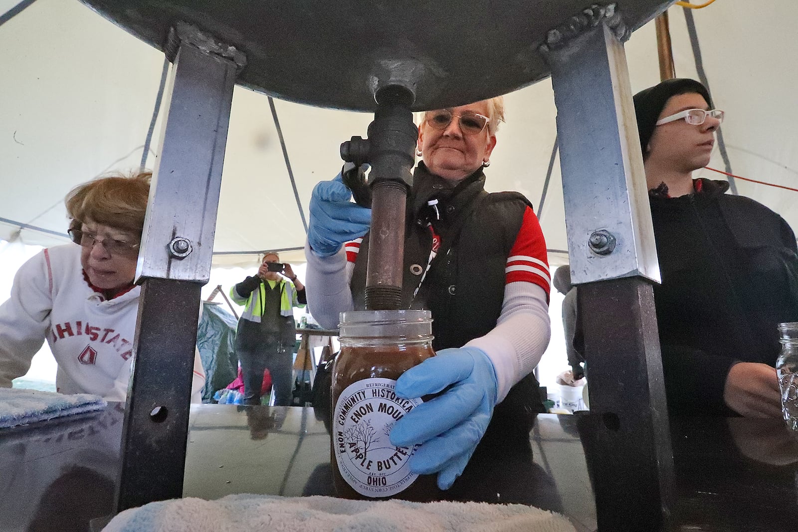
Operator: What's the grasp width for the blue latex glove @ (446, 410)?
(a) 16 centimetres (b) 10 centimetres
Robot: b
Operator: How far away does the brown apple butter in jar sit from the point where this was shot?
(a) 44 centimetres (b) 67 centimetres (c) 103 centimetres
Robot: a
Operator: Estimate how far from the lens the blue latex glove @ (446, 410) is.
(a) 99 centimetres (b) 50 centimetres
Robot: b
Operator: What does the metal pipe @ (389, 195) measure lengthwise?
(a) 14 centimetres (b) 36 centimetres (c) 8 centimetres (d) 22 centimetres
Robot: d
Operator: how far apart the metal pipe @ (389, 195) and the blue latex glove @ (446, 410)
(a) 22 centimetres (b) 44 centimetres (c) 11 centimetres
Robot: a
Operator: Estimate the distance from the camera to the metal pipe @ (389, 195).
(a) 49 centimetres (b) 27 centimetres
Robot: a
Operator: how long the brown apple butter in jar in real life
(a) 32 centimetres (b) 17 centimetres
Robot: b
